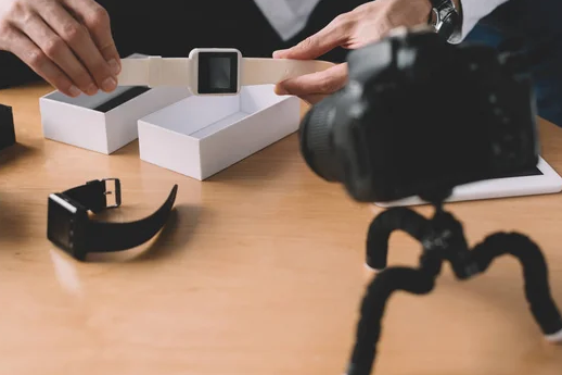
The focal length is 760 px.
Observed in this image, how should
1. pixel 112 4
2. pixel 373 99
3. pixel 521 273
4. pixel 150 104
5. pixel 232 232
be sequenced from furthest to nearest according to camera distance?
pixel 112 4 > pixel 150 104 > pixel 232 232 > pixel 521 273 > pixel 373 99

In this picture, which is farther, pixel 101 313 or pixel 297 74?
pixel 297 74

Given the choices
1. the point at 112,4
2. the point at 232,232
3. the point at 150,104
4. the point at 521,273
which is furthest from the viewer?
the point at 112,4

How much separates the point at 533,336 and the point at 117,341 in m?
0.33

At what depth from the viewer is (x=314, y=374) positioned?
0.58 metres

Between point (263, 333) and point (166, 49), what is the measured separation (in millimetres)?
763

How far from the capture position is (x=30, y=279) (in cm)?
68

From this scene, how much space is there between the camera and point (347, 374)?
562 millimetres

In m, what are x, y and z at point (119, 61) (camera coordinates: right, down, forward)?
(-0.18, -0.14, 0.82)

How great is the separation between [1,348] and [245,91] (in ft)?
1.60

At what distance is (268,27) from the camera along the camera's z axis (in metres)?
1.23

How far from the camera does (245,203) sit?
2.64 ft

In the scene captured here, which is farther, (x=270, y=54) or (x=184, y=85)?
(x=270, y=54)

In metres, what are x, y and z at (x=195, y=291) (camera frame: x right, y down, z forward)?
(-0.07, 0.09, 0.67)

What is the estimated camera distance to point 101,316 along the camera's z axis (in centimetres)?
64

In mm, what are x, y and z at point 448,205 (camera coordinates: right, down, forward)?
(174, 19, 794)

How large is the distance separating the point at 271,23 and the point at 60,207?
0.58 metres

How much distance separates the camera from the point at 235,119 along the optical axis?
0.99 metres

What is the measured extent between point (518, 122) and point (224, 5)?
2.60ft

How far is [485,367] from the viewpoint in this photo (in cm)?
59

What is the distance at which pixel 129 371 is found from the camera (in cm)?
58

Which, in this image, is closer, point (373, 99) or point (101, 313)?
point (373, 99)

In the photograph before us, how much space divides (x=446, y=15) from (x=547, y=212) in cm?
30
